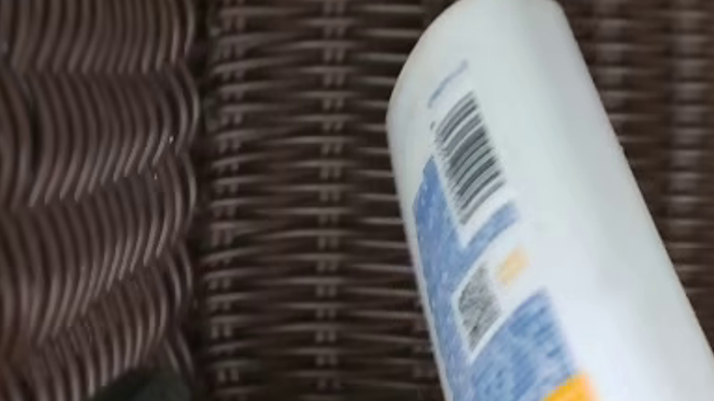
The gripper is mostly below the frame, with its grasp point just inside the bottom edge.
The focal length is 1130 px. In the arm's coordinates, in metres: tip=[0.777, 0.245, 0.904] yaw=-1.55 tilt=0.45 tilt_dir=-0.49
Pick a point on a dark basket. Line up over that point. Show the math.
Dark basket: at (202, 41)
Going straight down, the gripper lands at: (378, 237)
Error right in the picture ≈ -0.041 m
Error up in the picture ≈ 0.049 m
Picture right, in the arm's axes = (cos(yaw), sin(yaw)) = (cos(-1.55), sin(-1.55)) = (0.021, -1.000)
Picture up, in the arm's axes = (-sin(yaw), cos(yaw)) = (1.000, 0.021)
Move = error right · picture right + error up · picture up = -0.041 · (0.021, -1.000) + 0.049 · (1.000, 0.021) = (0.048, 0.042) m
Target = tip + move = (0.777, 0.245) + (0.048, 0.042) = (0.825, 0.287) m
Length of the move = √(0.048² + 0.042²) = 0.064 m
Lined up to begin with (within 0.02 m)? 0.064 ≥ 0.02, so no
